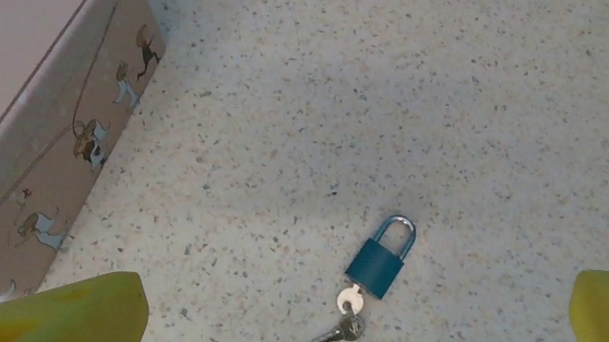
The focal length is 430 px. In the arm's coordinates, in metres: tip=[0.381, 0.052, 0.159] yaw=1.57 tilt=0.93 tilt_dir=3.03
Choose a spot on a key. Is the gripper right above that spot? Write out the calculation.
Key: pixel (344, 328)
Spot straight below the gripper: (314, 323)
Error right in the picture ≈ 0.016 m
Error up in the picture ≈ -0.002 m
Picture right, in the arm's axes = (cos(yaw), sin(yaw)) = (cos(1.57), sin(1.57)) = (0.001, 1.000)
Picture up, in the arm's axes = (-sin(yaw), cos(yaw)) = (-1.000, 0.001)
Move = error right × picture right + error up × picture up = 0.016 × (0.001, 1.000) + (-0.002) × (-1.000, 0.001) = (0.002, 0.016) m
New position = tip + move = (0.381, 0.052) + (0.002, 0.016) = (0.383, 0.068) m
Distance to move = √(0.002² + 0.016²) = 0.016 m
Lined up (within 0.02 m)? 0.016 < 0.02, so yes
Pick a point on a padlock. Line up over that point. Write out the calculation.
Padlock: pixel (381, 262)
Spot straight below the gripper: (314, 323)
Error right in the picture ≈ 0.035 m
Error up in the picture ≈ 0.031 m
Picture right, in the arm's axes = (cos(yaw), sin(yaw)) = (cos(1.57), sin(1.57)) = (0.001, 1.000)
Picture up, in the arm's axes = (-sin(yaw), cos(yaw)) = (-1.000, 0.001)
Move = error right × picture right + error up × picture up = 0.035 × (0.001, 1.000) + 0.031 × (-1.000, 0.001) = (-0.031, 0.035) m
New position = tip + move = (0.381, 0.052) + (-0.031, 0.035) = (0.350, 0.087) m
Distance to move = √((-0.031)² + 0.035²) = 0.047 m
Lined up to begin with (within 0.02 m)? 0.047 ≥ 0.02, so no
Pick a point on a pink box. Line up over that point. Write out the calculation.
Pink box: pixel (55, 119)
Spot straight below the gripper: (314, 323)
Error right in the picture ≈ -0.122 m
Error up in the picture ≈ 0.080 m
Picture right, in the arm's axes = (cos(yaw), sin(yaw)) = (cos(1.57), sin(1.57)) = (0.001, 1.000)
Picture up, in the arm's axes = (-sin(yaw), cos(yaw)) = (-1.000, 0.001)
Move = error right × picture right + error up × picture up = -0.122 × (0.001, 1.000) + 0.080 × (-1.000, 0.001) = (-0.080, -0.122) m
New position = tip + move = (0.381, 0.052) + (-0.080, -0.122) = (0.301, -0.070) m
Distance to move = √((-0.080)² + (-0.122)²) = 0.146 m
Lined up to begin with (within 0.02 m)? 0.146 ≥ 0.02, so no
